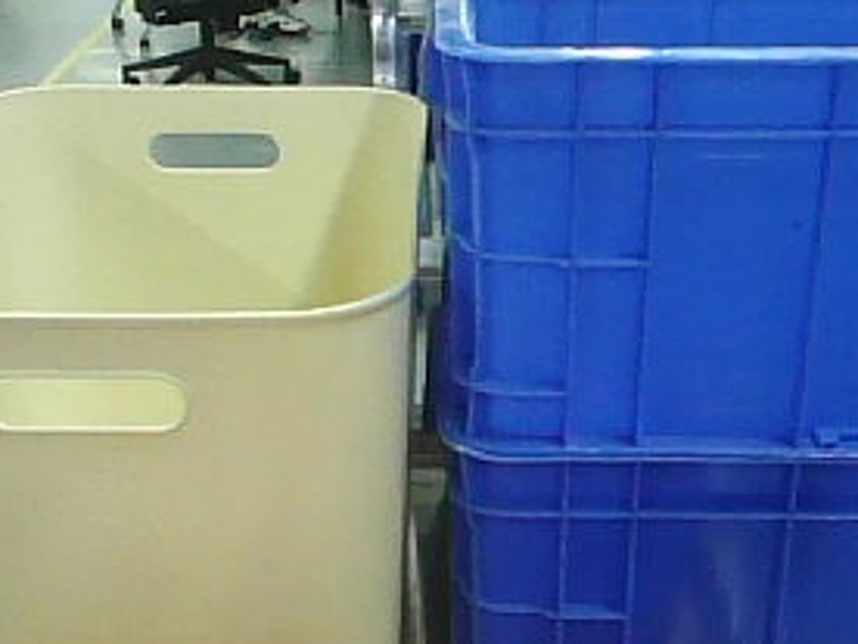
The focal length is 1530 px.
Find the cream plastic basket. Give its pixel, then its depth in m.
(88, 390), 0.947 m
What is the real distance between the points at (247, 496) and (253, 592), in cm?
4.4
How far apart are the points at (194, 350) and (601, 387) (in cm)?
16.1
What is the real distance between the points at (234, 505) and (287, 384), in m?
0.06
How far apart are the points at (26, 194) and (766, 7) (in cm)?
43.2
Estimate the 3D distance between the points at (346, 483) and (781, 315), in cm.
18.2
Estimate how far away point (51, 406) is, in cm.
93.4
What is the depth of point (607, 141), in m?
0.56
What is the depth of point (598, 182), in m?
0.57
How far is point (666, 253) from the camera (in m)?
0.58
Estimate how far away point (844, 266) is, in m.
0.58
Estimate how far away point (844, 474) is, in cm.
62.2
